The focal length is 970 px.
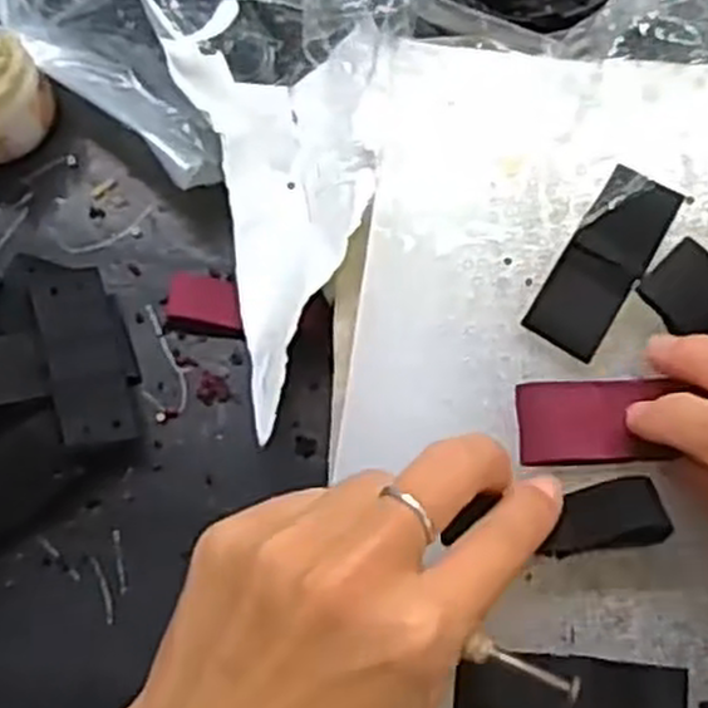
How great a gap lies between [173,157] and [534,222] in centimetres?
12.8

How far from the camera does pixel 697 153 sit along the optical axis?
32.4cm

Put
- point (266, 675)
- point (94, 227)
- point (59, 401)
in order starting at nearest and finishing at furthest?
point (266, 675) → point (59, 401) → point (94, 227)

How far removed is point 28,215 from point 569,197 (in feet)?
0.670

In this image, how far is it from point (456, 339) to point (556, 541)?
72 mm

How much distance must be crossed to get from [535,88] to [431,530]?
0.170m

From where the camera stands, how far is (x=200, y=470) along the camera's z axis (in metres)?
0.353

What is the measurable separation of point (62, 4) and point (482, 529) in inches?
10.41

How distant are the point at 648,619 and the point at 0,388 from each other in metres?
0.226

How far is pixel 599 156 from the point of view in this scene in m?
0.325

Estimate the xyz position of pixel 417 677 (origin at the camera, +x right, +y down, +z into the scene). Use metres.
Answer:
(0.015, 0.076, 0.230)

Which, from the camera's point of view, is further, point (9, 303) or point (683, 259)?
point (9, 303)

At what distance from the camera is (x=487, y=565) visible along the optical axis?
0.250 m

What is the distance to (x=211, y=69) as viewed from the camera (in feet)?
1.147

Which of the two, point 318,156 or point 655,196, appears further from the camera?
point 318,156

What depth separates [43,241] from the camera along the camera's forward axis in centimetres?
37.6

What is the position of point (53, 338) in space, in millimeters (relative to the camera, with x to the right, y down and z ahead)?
(-105, -6, 349)

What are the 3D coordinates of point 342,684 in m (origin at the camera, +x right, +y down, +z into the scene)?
(-0.002, 0.077, 0.229)

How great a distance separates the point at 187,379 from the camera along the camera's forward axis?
14.28 inches

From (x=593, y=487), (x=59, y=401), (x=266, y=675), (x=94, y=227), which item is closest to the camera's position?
(x=266, y=675)

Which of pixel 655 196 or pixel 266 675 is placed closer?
pixel 266 675

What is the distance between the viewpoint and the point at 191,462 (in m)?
0.355

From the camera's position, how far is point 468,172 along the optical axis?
327mm
